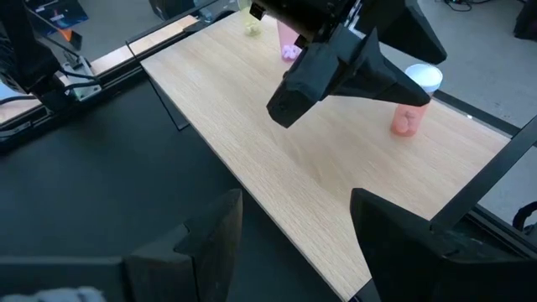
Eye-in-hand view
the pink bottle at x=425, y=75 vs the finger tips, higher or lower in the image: Higher.
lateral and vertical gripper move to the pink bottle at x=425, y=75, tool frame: Right: 10.6 cm, up: 3.9 cm.
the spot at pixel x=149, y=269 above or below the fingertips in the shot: Below.
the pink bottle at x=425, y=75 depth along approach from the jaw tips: 11.4 cm.
